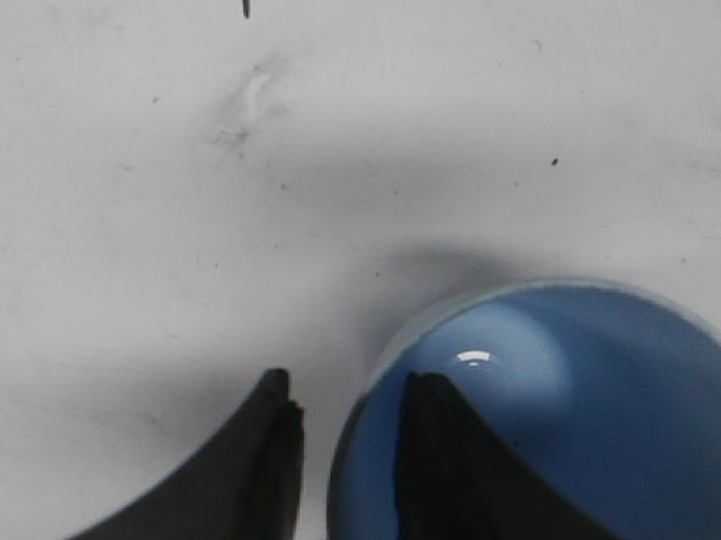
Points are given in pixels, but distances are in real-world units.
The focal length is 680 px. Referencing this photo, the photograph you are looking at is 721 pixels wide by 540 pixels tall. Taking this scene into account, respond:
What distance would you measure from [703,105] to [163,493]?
0.579 feet

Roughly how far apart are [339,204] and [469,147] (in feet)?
0.13

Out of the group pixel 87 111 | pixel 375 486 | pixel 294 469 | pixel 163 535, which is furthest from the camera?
pixel 87 111

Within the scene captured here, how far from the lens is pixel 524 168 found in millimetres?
191

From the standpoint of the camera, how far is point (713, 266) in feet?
0.63

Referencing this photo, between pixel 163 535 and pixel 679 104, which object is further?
pixel 679 104

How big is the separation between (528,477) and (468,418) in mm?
18

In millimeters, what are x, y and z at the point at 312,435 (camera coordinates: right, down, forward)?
(-13, 46, 192)

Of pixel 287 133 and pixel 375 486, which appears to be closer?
pixel 375 486

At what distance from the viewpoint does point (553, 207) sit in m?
0.19

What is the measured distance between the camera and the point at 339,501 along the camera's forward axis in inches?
5.88

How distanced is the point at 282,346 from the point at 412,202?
0.177 feet

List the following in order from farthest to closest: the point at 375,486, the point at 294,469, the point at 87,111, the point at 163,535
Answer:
the point at 87,111
the point at 375,486
the point at 294,469
the point at 163,535

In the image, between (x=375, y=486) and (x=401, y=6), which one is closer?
(x=375, y=486)

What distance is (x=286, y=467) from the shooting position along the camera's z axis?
111 mm

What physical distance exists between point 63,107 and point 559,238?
5.54 inches

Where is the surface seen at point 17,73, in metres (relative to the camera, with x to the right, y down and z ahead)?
(-0.093, -0.053, 0.188)

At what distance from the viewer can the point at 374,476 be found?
6.44 inches

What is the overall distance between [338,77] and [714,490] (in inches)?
5.30

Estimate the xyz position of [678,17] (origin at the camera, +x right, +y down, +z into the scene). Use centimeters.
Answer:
(8.8, -7.0, 19.0)

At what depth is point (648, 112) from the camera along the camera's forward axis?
0.626 ft

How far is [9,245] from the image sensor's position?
0.621ft

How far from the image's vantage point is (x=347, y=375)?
0.629ft
